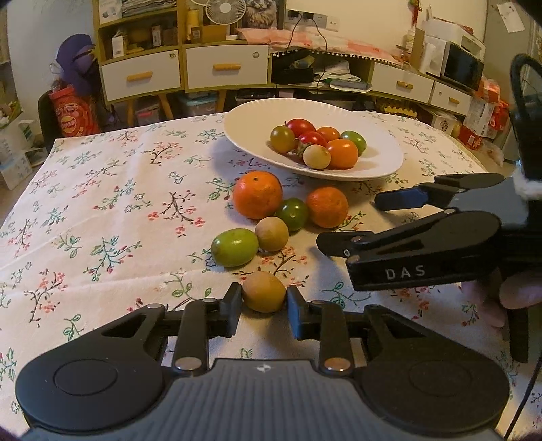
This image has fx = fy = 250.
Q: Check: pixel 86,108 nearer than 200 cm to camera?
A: yes
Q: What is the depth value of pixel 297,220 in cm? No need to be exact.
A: 20 cm or so.
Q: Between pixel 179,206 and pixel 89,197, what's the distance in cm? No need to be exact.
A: I'd say 11 cm.
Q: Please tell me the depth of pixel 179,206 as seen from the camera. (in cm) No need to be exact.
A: About 23 cm.
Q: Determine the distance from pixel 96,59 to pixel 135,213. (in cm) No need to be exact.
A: Best guess: 115 cm.
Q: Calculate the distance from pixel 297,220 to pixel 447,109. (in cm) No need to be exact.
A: It comes to 176 cm.
